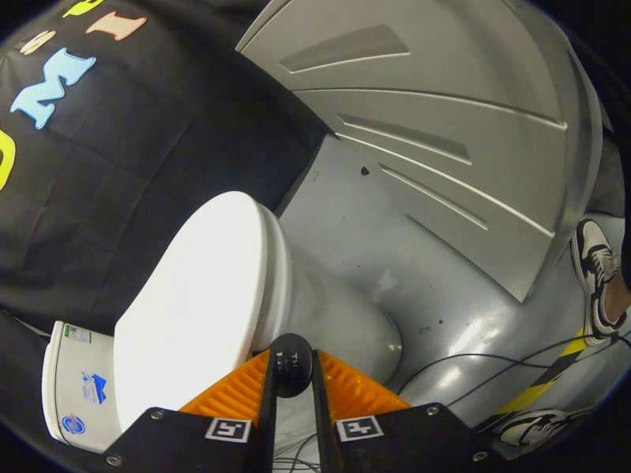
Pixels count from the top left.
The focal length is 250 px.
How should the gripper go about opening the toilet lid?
Lift gently by its front edge.
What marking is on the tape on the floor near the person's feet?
The tape has yellow and black stripes.
If I'm looking through this camera, how far away is pixel (x=411, y=80) (centimeters)? Just the number.
13.5
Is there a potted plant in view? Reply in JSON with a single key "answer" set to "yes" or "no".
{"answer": "no"}
How much distance lies between pixel (x=350, y=88) and the spot at (x=417, y=100), point to point (centimeters)? Just the number.
8.4
What's the distance between pixel (x=335, y=105) and the grey floor at (x=354, y=227) (centimeters)? Just the number.
63.9
